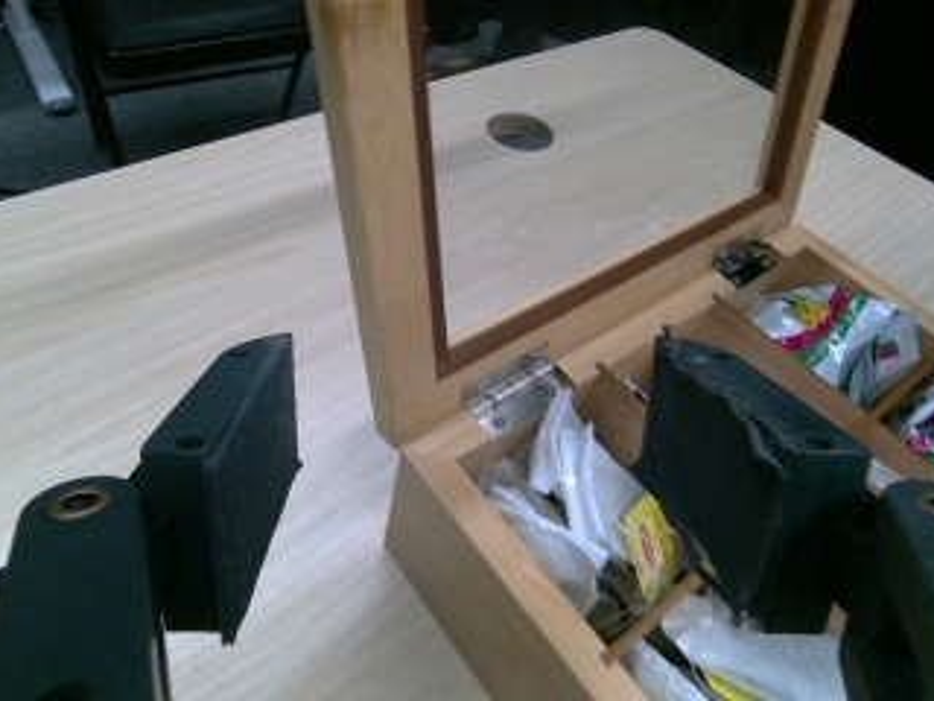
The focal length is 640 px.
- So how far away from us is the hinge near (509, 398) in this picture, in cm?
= 21.2
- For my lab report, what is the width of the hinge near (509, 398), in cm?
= 1.8
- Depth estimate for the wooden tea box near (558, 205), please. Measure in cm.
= 21.5
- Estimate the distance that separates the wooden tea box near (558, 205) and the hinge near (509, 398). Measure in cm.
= 6.8
